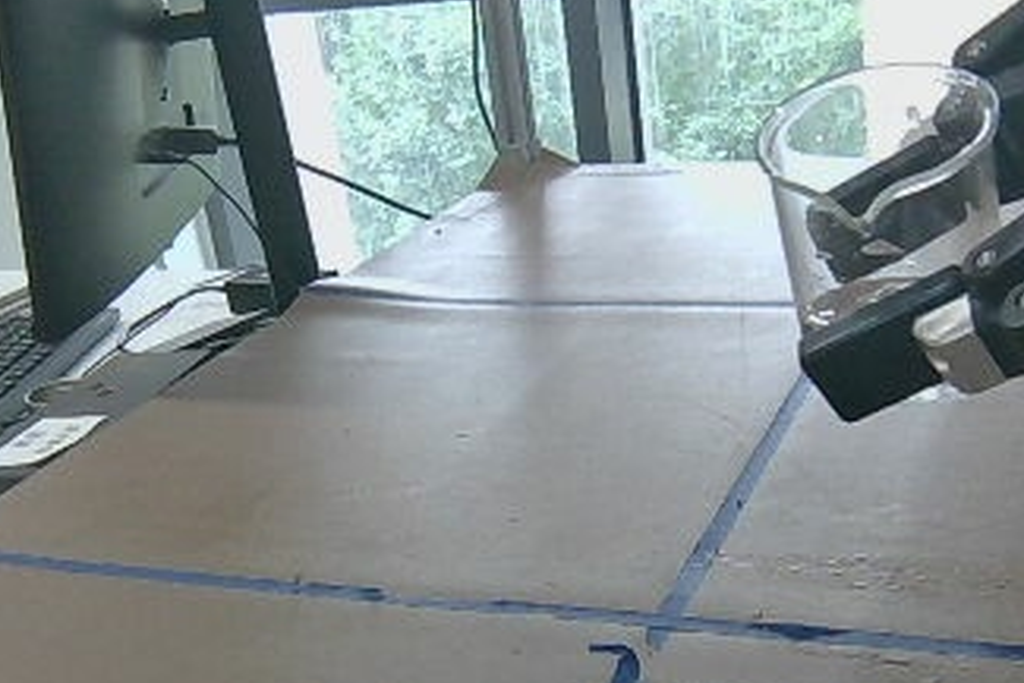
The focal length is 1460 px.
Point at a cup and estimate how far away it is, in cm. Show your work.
Location: (908, 158)
Edges: (775, 214), (995, 157)
Span in the image = √((995 − 775)² + (214 − 157)²) = 227 px
Physical span ≈ 5.1 cm
Depth = focal length × physical span ÷ span in the image = 1460 × 5.1 ÷ 227 = 32.8 cm
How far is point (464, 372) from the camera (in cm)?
89.7
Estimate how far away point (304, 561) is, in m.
0.688
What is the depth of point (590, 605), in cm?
61.9
